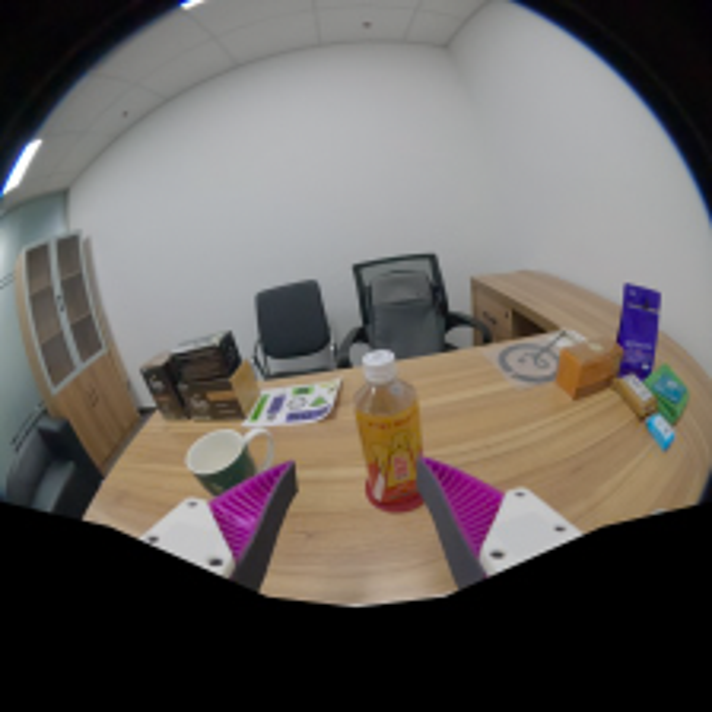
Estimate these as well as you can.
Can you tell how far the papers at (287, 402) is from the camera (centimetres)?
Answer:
about 56.5 cm
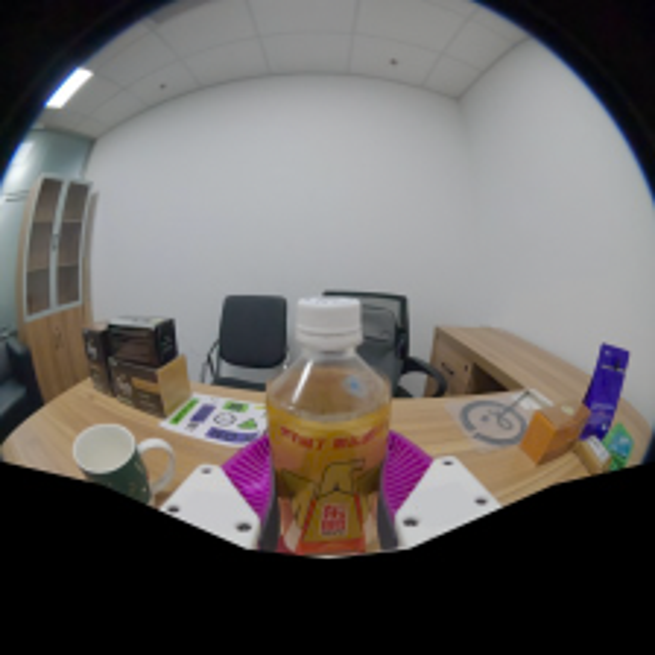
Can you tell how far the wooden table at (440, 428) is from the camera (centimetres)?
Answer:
about 40.5 cm
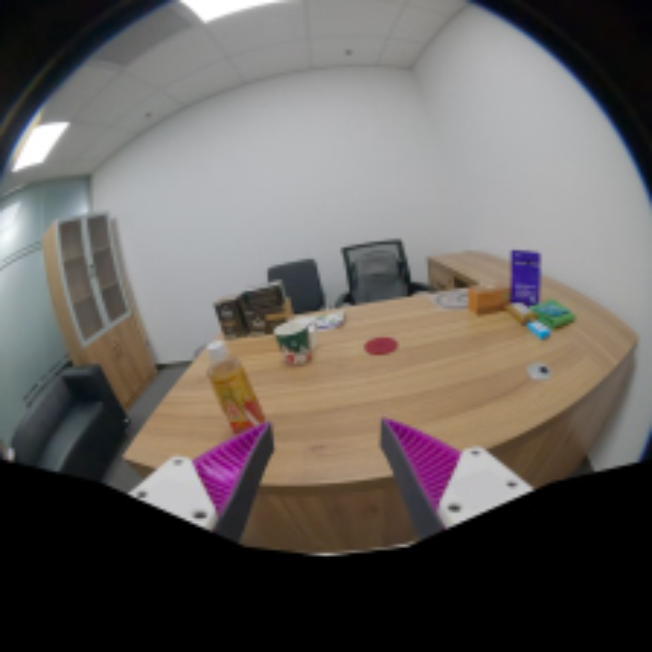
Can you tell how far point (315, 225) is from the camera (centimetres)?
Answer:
about 182.9 cm
